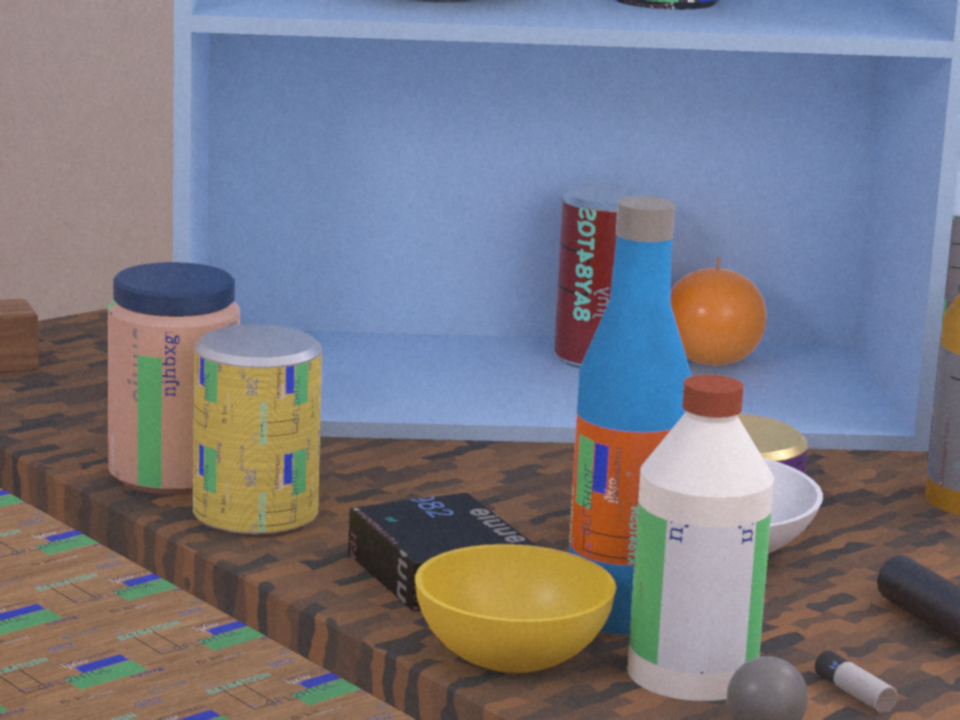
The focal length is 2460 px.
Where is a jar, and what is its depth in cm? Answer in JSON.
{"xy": [159, 368], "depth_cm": 146.4}
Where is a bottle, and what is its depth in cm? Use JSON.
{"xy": [626, 397], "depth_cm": 128.1}
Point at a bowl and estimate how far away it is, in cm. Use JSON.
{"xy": [514, 595], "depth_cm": 132.3}
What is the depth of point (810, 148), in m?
1.776
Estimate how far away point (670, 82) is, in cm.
175.7
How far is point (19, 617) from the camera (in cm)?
287.0
